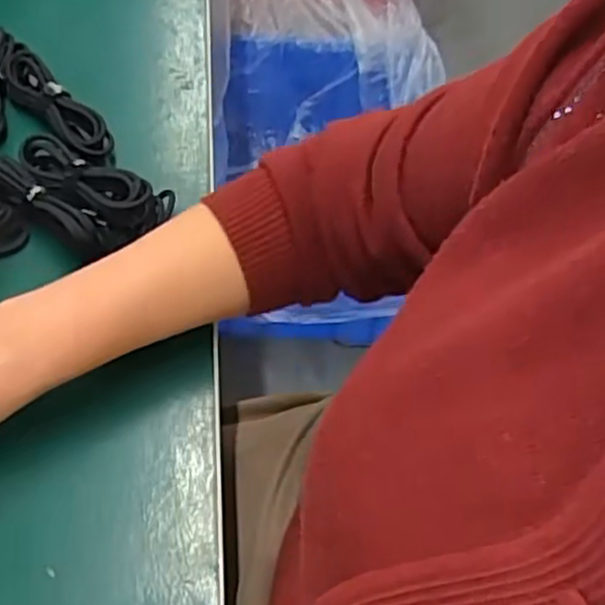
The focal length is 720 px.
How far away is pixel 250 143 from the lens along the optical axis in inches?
63.22

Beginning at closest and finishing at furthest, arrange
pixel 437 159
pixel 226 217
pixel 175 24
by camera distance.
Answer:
pixel 437 159 < pixel 226 217 < pixel 175 24

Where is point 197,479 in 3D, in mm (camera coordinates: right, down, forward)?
(-62, 103, 402)

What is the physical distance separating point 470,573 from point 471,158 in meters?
0.194

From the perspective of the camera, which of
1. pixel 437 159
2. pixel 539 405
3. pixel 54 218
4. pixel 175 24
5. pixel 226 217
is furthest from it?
pixel 175 24

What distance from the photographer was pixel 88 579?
14.48 inches

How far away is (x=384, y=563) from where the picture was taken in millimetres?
244

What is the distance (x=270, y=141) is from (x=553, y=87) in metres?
1.379

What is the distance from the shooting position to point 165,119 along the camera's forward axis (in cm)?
56.8

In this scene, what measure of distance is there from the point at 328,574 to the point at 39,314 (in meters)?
0.209

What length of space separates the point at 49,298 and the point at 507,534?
0.265m

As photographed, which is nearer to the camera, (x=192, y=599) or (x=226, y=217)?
(x=192, y=599)

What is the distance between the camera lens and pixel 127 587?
36.5 centimetres

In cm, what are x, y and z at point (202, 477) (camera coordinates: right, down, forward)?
(-5.9, 10.2, 40.3)

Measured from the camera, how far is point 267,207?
414 millimetres

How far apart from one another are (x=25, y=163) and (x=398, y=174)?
276 millimetres

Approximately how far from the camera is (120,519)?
387 mm

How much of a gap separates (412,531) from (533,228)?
4.41 inches

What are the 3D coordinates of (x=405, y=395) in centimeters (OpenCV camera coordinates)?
(3.5, 3.4, 26.0)

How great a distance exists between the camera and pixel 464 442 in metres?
0.239

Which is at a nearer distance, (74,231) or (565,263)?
(565,263)

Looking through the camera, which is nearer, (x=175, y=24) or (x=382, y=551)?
(x=382, y=551)

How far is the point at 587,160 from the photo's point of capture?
0.250m
